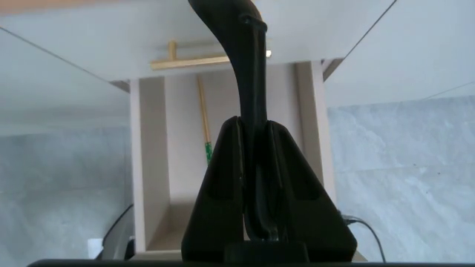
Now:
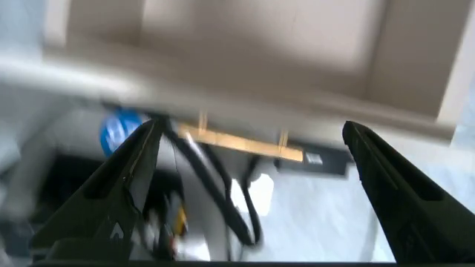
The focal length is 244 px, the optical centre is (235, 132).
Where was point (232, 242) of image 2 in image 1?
out of view
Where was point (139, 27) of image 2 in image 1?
[169, 204]
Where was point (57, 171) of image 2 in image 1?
out of view
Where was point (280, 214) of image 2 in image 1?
out of view
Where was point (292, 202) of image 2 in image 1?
out of view
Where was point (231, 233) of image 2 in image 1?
out of view
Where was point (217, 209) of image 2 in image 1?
out of view
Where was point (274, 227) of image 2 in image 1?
out of view
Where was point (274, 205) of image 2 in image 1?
out of view
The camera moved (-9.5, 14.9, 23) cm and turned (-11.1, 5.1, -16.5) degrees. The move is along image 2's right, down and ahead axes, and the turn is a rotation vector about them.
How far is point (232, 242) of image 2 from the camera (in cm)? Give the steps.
Match in image 1: out of view, so can't triangulate
Depth by eye ≈ 56.0 cm
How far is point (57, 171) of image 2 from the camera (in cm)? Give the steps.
Match in image 1: out of view, so can't triangulate
Depth by eye ≈ 51.5 cm
